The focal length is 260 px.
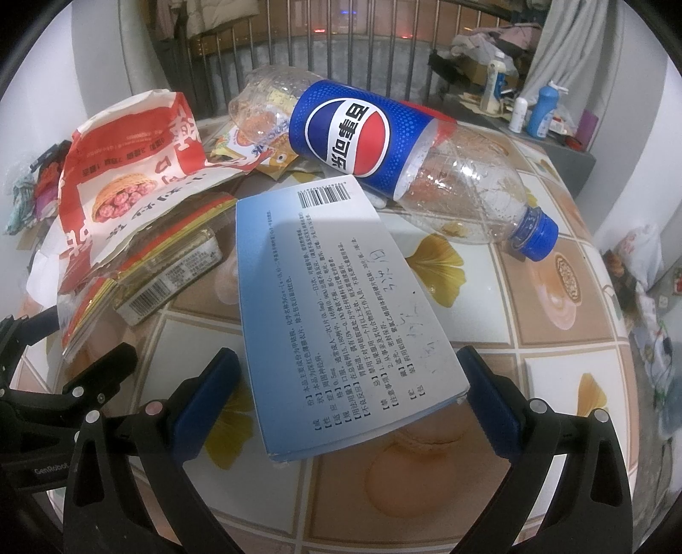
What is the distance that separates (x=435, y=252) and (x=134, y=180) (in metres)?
0.271

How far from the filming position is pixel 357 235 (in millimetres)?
120

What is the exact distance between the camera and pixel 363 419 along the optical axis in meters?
0.075

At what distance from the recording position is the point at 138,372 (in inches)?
4.32

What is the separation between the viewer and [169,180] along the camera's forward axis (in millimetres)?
199

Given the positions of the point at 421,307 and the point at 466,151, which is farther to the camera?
the point at 466,151

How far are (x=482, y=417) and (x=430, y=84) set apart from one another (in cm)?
216.7

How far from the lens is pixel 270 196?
0.139 meters

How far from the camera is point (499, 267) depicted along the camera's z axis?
15.8 cm

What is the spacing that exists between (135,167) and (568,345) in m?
0.373

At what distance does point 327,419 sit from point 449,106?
944 mm

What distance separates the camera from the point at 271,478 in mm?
89

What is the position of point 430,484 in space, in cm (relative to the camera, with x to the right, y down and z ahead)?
(3.7, 9.2, 8.8)

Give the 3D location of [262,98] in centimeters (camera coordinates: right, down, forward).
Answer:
(-6.0, -12.9, 14.5)

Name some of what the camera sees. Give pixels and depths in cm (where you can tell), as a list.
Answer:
- metal railing (341, 51)
- empty Pepsi bottle (384, 149): 13.2 cm
- pale blue medicine box (337, 307): 9.8 cm
- small barcoded packet (171, 277): 12.9 cm

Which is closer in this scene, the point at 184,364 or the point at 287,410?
the point at 287,410

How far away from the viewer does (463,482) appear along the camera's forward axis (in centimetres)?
8.7
